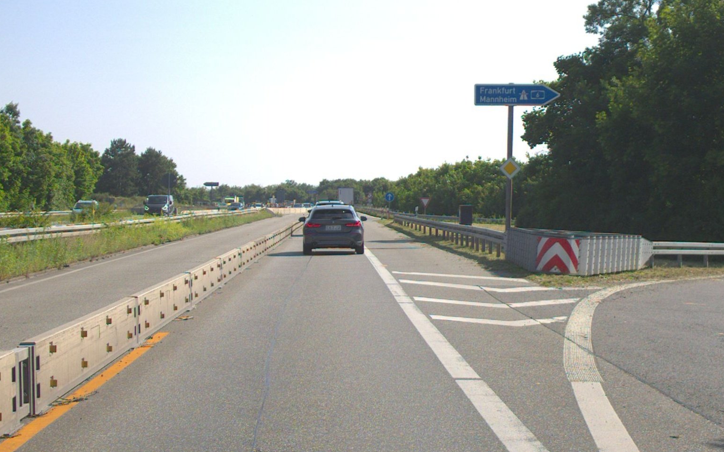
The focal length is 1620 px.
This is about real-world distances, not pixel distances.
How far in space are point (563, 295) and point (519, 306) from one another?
308 cm

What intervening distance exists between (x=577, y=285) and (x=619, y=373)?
1522cm

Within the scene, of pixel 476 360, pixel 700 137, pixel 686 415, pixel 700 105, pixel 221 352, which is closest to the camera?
pixel 686 415

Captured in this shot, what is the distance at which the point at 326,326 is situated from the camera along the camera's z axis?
1984 cm

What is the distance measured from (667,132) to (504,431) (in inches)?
1958

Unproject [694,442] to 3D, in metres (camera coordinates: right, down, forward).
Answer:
(2.18, 1.41, 10.62)

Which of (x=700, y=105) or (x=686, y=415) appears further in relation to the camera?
(x=700, y=105)

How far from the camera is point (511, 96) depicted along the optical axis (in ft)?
187

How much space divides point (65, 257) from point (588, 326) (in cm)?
1922

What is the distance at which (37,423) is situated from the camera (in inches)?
446

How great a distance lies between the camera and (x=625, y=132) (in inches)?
2419

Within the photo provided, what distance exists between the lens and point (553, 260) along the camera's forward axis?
3249cm

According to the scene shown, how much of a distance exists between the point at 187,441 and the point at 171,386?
3440 mm

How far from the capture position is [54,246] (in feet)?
122

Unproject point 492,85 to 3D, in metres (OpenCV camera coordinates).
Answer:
(4.60, -4.91, 57.10)

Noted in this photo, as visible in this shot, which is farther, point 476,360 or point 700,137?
point 700,137

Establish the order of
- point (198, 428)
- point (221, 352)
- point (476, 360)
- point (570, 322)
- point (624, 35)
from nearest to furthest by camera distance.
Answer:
point (198, 428)
point (476, 360)
point (221, 352)
point (570, 322)
point (624, 35)

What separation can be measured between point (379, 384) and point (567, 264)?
18905 mm

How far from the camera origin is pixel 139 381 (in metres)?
14.1

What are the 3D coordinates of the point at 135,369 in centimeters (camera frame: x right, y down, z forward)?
(-214, 134, 1521)

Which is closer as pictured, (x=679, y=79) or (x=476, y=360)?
(x=476, y=360)

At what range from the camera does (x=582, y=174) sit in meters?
66.4

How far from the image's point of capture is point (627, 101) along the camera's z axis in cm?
6194
